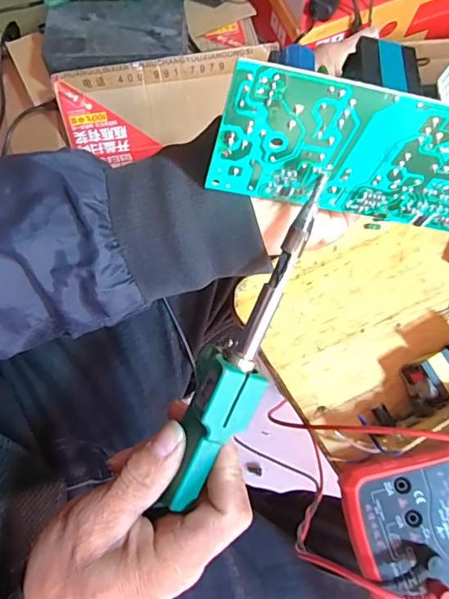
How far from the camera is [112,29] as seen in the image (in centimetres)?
63.7

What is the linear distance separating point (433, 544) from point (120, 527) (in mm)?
178

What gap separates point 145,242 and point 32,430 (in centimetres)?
22.5

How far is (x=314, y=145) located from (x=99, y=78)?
0.518 meters

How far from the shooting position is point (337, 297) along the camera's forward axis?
352 mm

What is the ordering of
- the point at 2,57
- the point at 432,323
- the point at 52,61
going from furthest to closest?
the point at 2,57
the point at 52,61
the point at 432,323

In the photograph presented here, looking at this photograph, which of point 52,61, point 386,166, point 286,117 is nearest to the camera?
point 286,117

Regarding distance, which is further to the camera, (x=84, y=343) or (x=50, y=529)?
(x=84, y=343)

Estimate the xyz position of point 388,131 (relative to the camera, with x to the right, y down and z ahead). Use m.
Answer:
(0.068, -0.070, 0.199)

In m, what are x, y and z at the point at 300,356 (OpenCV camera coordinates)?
(0.054, 0.042, 0.339)

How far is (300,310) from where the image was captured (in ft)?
1.143

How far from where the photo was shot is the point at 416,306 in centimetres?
35.1

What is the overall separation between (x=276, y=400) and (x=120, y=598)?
661 millimetres

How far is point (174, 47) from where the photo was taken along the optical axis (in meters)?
0.619

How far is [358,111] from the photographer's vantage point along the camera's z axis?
0.626ft

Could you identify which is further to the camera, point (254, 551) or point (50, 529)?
point (254, 551)

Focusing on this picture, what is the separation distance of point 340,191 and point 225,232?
2.37 inches

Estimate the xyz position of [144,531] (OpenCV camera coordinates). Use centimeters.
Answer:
(-4.1, 11.9, 23.7)

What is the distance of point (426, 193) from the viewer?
23.0 cm

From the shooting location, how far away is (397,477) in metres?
0.282

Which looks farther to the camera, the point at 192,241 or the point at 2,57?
the point at 2,57

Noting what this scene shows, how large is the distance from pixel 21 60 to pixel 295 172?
2.278ft

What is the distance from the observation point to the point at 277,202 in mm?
243
